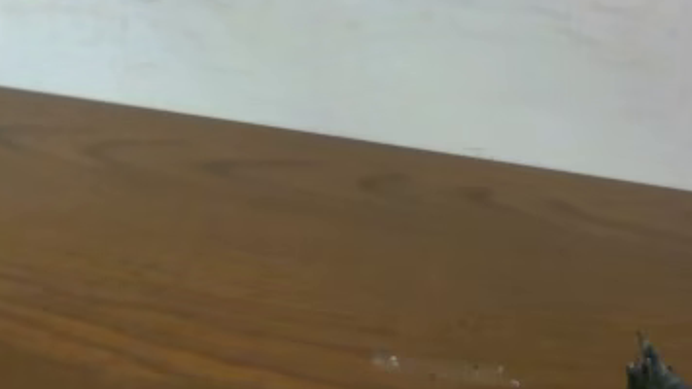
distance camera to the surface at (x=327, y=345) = 0.360 m
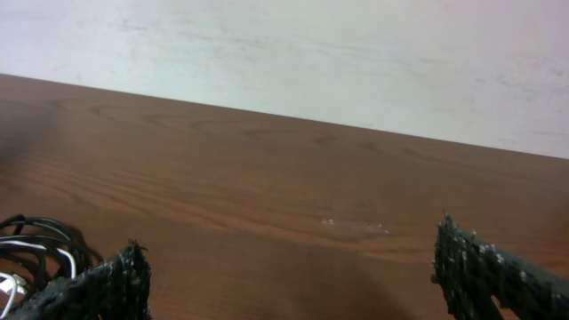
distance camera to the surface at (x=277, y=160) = 0.469 m
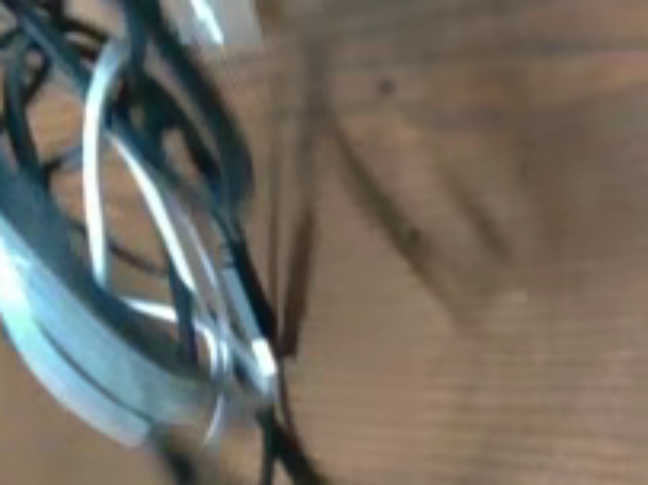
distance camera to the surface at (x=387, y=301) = 0.318 m
